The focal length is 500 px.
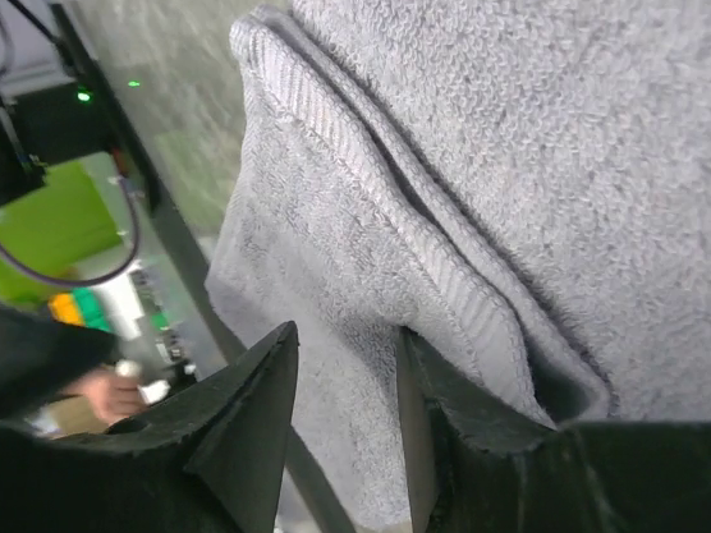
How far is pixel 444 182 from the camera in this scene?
0.110 m

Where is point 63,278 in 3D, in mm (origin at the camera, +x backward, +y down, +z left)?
(-1112, 26, 645)

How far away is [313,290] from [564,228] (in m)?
0.121

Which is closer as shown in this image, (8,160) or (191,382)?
(8,160)

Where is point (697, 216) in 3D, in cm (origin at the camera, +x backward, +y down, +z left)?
(-6.8, -0.7, -4.7)

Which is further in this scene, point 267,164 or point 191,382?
point 191,382

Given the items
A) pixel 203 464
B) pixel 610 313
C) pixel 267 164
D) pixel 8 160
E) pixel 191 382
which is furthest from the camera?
pixel 191 382

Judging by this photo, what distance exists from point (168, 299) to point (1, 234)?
1.936ft

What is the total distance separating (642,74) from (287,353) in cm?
9.8

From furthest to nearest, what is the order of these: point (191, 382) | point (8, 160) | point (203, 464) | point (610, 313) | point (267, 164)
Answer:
point (191, 382)
point (8, 160)
point (267, 164)
point (610, 313)
point (203, 464)

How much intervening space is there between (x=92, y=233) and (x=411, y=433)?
1.166m

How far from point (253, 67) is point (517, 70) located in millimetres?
78

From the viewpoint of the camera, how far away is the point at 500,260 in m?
0.103

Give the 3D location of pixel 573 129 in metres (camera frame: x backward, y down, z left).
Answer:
(-0.078, -0.022, -0.034)

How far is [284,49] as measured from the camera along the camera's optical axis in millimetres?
123

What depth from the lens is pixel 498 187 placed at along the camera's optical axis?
97 millimetres

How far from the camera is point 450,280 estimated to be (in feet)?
0.369

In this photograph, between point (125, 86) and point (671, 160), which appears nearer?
point (671, 160)

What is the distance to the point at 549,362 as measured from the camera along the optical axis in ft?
0.332

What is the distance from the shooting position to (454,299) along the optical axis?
0.114m

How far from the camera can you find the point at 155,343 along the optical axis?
1022 millimetres

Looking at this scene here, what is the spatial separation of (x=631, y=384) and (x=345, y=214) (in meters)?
0.087

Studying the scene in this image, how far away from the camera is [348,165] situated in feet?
0.424
